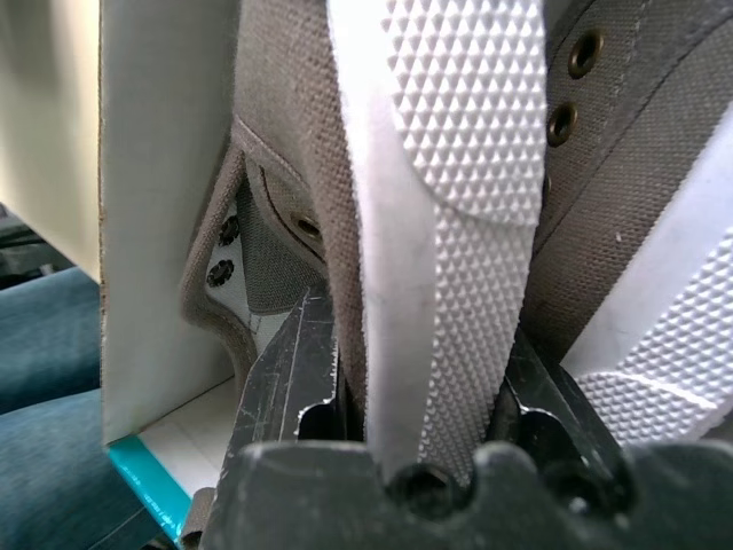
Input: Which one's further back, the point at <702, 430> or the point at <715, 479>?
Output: the point at <702, 430>
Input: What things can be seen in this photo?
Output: A pair of canvas shoes, a cardboard box, a black gripper and some blue denim are in view.
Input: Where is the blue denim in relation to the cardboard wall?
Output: The blue denim is to the left of the cardboard wall, outside the box.
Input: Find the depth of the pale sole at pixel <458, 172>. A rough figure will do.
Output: 5 cm
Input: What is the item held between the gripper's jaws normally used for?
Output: Wearing on a foot
